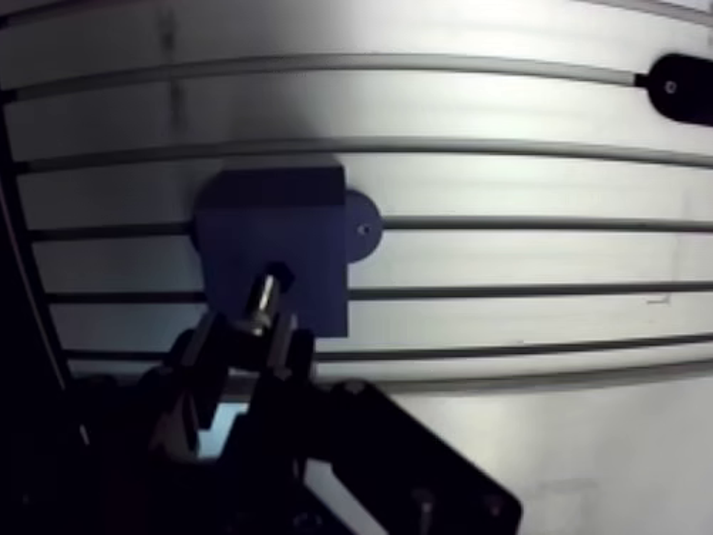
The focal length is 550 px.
Checking pixel (676,238) against pixel (154,83), the one with less depth is pixel (154,83).
The depth of pixel (688,234) is 348mm.
Of the pair pixel (587,485) and pixel (609,303), the one farther out is pixel (587,485).
Looking at pixel (437,107) and pixel (315,208), the camera sits closer to pixel (315,208).
Straight-line distance, pixel (676,238) to pixel (315,208): 269mm.
Measured point to point, pixel (609,303) and pixel (437,107) are 195mm apart.
The distance separating pixel (154,83) and pixel (688,234) is roughly 377mm.
